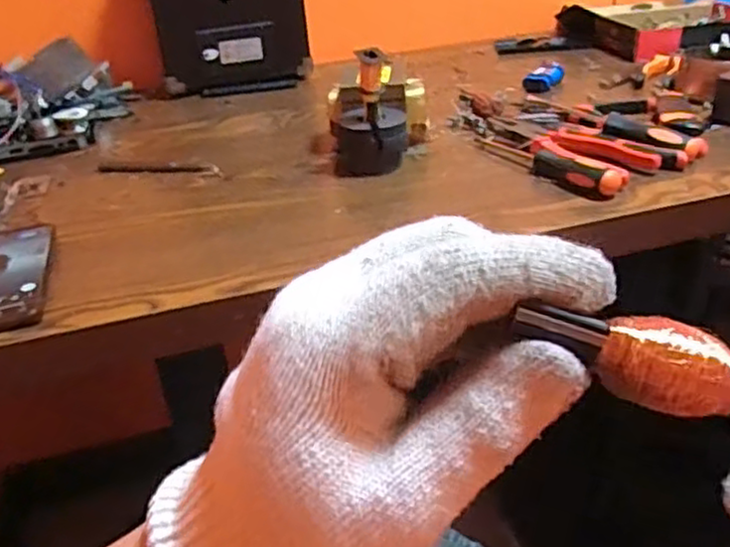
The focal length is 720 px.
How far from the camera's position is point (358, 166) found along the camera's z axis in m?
0.703

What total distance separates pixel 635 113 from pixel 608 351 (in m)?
0.672

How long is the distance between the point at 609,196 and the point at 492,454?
18.70 inches

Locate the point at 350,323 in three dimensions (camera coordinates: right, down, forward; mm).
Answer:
(-4, 13, 186)

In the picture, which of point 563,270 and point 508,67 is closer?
point 563,270

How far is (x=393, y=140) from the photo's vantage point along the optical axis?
0.687 meters

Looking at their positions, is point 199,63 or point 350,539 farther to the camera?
point 199,63

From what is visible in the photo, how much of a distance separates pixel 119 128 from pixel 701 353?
0.840m

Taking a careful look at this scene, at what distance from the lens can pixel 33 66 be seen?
0.963 metres

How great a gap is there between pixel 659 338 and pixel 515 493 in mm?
1107

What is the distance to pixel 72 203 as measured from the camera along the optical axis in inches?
27.72

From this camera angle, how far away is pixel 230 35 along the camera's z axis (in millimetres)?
973

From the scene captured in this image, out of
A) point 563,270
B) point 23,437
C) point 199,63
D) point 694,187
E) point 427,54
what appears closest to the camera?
point 563,270

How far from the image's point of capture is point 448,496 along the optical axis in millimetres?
193

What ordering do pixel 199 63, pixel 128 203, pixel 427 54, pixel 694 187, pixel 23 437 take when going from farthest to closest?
1. pixel 427 54
2. pixel 199 63
3. pixel 23 437
4. pixel 128 203
5. pixel 694 187

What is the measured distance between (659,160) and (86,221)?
529 mm

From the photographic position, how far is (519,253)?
18.7 centimetres

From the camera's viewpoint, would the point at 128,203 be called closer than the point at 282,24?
Yes

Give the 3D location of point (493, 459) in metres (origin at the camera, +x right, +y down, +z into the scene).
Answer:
(0.034, 0.050, 0.192)

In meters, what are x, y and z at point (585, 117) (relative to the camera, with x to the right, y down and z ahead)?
(0.238, -0.168, 0.772)

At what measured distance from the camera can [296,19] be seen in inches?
39.12

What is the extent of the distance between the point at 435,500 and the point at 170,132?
2.471 ft

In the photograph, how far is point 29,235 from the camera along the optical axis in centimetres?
62.6
